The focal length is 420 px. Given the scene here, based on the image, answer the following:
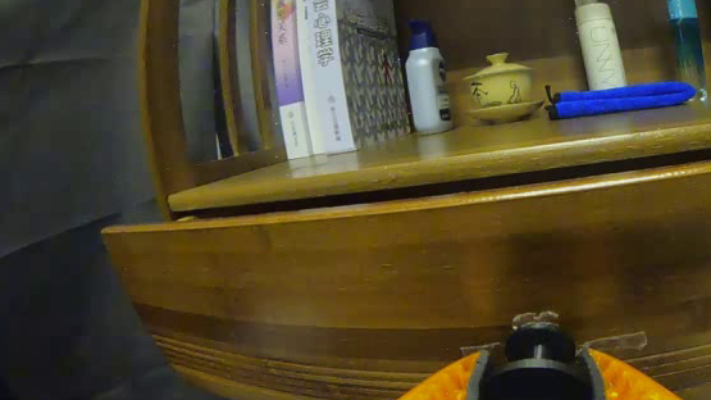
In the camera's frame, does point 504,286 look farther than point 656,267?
Yes

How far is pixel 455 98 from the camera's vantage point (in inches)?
21.20

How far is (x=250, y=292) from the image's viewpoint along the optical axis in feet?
0.724

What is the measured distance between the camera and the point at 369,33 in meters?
0.445

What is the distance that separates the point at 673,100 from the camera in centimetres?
29.3

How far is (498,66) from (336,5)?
7.62 inches

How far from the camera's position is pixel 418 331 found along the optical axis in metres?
0.180

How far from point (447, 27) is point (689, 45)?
1.063 ft

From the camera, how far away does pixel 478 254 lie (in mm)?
156

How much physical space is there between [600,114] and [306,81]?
0.300 metres

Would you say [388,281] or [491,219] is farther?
[388,281]

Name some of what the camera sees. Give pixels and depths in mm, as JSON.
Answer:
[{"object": "countertop", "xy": [522, 149], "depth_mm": 190}, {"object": "small lidded yellow pot", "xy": [502, 86], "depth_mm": 404}, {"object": "blue cap", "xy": [422, 36], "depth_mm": 428}, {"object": "folded blue cloth", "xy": [621, 98], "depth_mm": 320}, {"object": "blue bottle", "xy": [686, 37], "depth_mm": 324}, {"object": "white pump bottle", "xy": [598, 30], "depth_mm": 376}]

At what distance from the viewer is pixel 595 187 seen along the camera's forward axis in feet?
0.422

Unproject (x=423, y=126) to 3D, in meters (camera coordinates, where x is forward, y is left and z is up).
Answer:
(0.444, -0.071, 0.091)

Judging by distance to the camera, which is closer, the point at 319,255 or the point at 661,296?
the point at 661,296

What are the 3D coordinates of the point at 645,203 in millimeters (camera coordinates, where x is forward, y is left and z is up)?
(122, -100, -2)

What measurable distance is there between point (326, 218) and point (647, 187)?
13.1 centimetres

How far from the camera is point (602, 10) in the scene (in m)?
0.370
